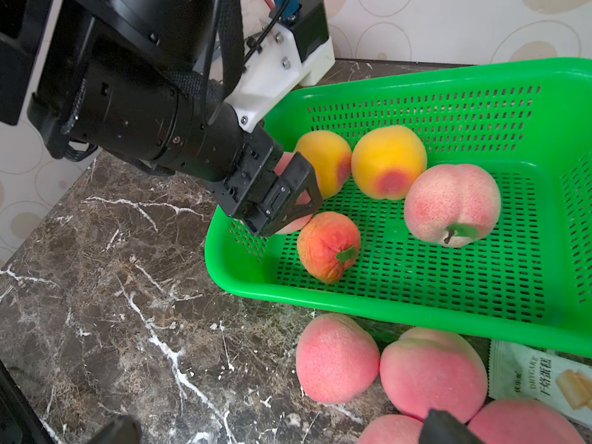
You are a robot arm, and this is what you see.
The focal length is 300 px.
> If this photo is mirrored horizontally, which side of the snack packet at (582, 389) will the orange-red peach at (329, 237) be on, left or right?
right
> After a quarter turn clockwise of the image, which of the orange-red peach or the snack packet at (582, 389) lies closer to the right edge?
the orange-red peach
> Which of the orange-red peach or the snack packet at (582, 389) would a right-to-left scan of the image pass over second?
the orange-red peach
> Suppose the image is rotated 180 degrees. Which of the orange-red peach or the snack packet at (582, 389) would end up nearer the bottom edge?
the orange-red peach
